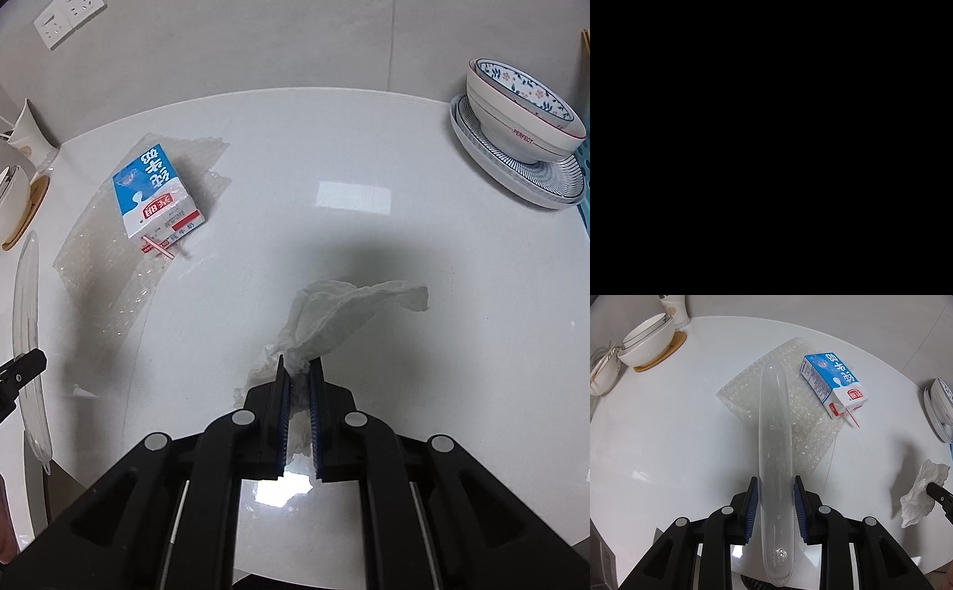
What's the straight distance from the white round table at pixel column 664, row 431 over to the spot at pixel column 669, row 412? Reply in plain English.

Looks like 3.7 centimetres.

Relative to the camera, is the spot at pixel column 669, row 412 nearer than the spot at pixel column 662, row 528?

no

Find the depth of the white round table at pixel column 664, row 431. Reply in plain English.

Its depth is about 20.9 centimetres.

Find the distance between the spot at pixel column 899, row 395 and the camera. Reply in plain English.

That's 27.0 centimetres.

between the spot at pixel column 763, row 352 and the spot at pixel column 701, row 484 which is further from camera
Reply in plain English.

The more distant is the spot at pixel column 763, row 352.

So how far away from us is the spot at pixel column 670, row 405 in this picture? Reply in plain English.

Roughly 22.8 centimetres from the viewpoint.

